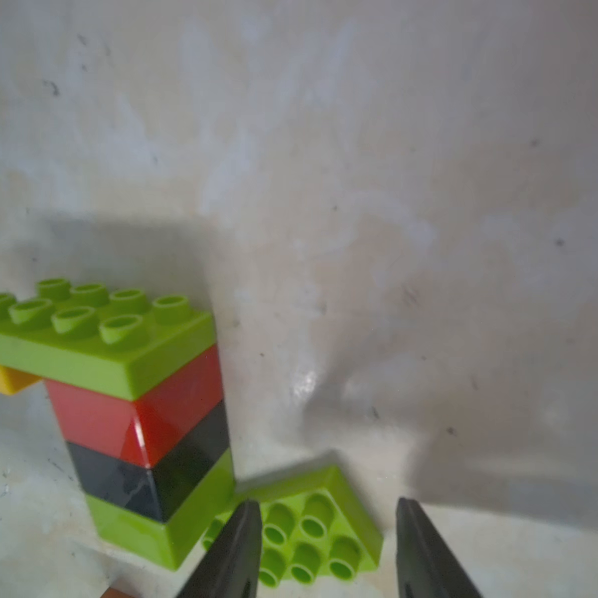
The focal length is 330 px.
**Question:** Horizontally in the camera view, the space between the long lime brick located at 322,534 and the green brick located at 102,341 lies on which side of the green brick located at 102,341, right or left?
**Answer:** Right.

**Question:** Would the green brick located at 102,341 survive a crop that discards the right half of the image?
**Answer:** Yes.

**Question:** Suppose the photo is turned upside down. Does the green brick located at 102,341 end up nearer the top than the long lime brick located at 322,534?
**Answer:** No.

